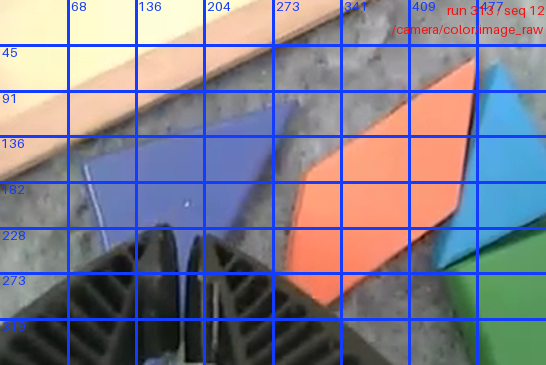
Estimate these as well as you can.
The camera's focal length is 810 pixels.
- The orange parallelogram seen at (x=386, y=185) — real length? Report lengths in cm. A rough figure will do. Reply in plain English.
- The span of the orange parallelogram seen at (x=386, y=185) along its longest direction is 5 cm.
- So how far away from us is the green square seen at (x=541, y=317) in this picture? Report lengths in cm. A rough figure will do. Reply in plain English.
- Looking through the camera, the green square seen at (x=541, y=317) is about 18 cm away.
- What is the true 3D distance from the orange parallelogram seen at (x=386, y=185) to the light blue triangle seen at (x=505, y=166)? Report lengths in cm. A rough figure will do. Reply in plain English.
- A straight line from the orange parallelogram seen at (x=386, y=185) to the light blue triangle seen at (x=505, y=166) would be 3 cm long.
